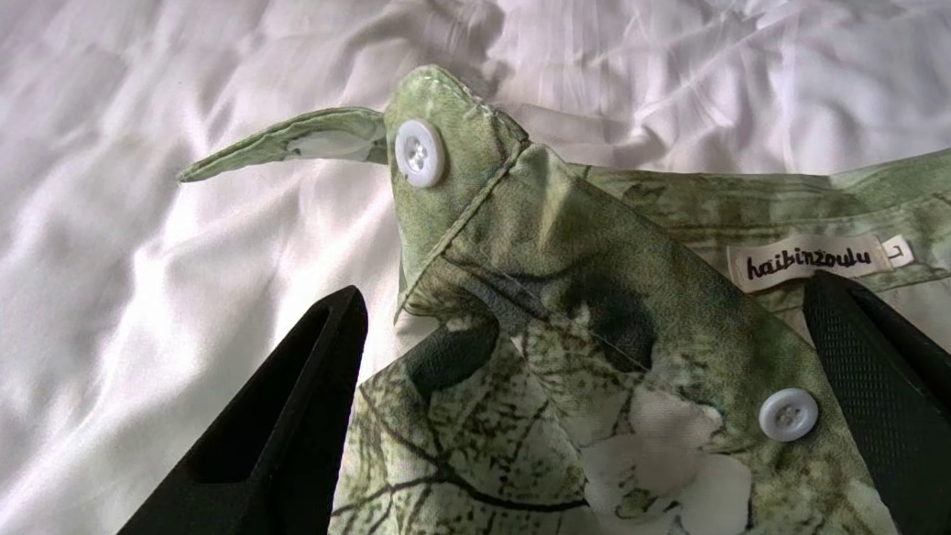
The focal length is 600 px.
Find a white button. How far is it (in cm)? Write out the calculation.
Position in the image: (791, 406)
Edges: (761, 428), (815, 401)
Span in pixels = sqrt((815 - 761)**2 + (428 - 401)**2) = 60 px
Actual span ~ 1.2 cm
Distance from the camera = focal length * actual span / span in pixels = 600 * 1.2 / 60 = 12.0 cm
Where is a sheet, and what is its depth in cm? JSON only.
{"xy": [131, 280], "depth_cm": 22.2}
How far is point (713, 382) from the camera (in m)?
0.122
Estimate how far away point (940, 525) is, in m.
0.086
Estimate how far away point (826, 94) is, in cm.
23.6
